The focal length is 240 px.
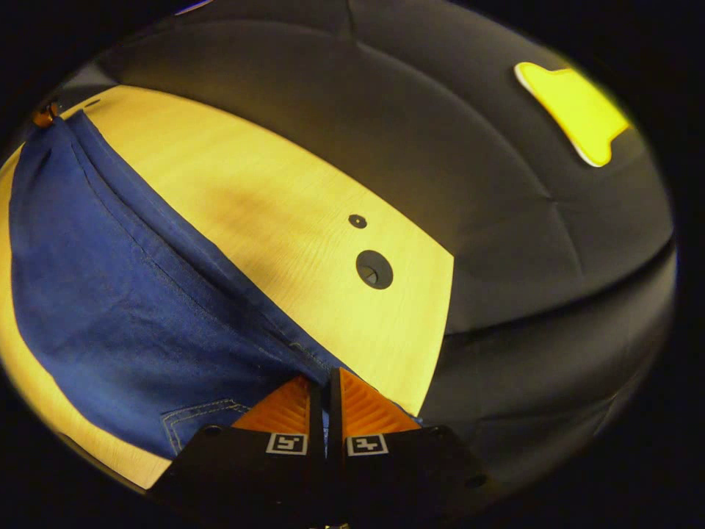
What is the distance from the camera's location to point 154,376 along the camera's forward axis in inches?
3.77

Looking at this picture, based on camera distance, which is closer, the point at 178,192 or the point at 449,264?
the point at 178,192

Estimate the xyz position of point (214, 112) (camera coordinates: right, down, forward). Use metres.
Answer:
(-0.228, -0.307, 0.271)

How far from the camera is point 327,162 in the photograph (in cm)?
32.5

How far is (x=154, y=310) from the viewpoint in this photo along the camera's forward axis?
0.12 metres

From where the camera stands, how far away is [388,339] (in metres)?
0.23

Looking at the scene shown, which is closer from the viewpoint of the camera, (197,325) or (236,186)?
(197,325)

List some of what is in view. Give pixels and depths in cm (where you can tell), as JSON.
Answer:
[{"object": "jeans", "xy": [110, 294]}, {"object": "black cloth wall", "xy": [514, 235], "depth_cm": 27.1}, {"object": "table", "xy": [264, 191], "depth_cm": 24.2}]

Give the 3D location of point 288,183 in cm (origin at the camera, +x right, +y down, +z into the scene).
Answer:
(-7.7, -11.6, 26.9)

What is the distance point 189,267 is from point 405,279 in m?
0.23

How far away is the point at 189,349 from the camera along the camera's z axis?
0.12 m

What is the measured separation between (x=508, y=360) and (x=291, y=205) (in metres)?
0.51

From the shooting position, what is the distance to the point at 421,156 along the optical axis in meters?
0.25

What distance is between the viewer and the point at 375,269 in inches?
10.53

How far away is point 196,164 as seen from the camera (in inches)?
8.33

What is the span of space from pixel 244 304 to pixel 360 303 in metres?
0.12

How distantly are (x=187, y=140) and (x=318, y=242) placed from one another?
254 millimetres

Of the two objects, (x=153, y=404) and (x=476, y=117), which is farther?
(x=476, y=117)
